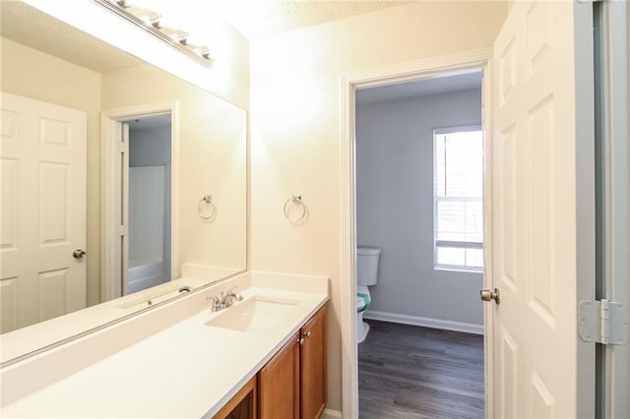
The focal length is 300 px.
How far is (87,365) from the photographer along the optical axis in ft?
3.33

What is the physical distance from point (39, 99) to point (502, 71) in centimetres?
175

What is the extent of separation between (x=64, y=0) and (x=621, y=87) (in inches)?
64.2

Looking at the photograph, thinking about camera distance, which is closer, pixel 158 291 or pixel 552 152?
pixel 552 152

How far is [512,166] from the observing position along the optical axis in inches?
44.6

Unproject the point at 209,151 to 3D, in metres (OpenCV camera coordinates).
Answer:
(-0.63, -0.34, 1.76)

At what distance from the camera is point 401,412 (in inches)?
76.0

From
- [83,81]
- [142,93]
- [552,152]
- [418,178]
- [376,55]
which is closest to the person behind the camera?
[552,152]

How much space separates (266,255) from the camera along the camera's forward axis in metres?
1.97

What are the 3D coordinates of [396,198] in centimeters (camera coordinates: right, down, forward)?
(94, -13, 341)

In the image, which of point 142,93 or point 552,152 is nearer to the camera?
point 552,152

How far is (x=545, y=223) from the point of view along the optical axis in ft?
2.75

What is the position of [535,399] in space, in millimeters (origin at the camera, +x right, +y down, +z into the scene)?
(691, 598, 929)

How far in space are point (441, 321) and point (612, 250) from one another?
288 cm

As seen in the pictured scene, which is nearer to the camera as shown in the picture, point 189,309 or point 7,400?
point 7,400

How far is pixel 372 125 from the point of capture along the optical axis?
3525 millimetres

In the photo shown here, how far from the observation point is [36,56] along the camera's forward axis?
3.12 feet

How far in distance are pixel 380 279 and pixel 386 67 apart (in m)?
2.46

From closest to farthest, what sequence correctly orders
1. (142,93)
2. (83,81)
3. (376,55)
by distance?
(83,81) < (142,93) < (376,55)

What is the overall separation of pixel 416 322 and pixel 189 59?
3254 mm

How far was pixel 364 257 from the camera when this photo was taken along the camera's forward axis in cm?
336

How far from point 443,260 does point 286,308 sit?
7.65 ft

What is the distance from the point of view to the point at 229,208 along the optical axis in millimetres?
1898
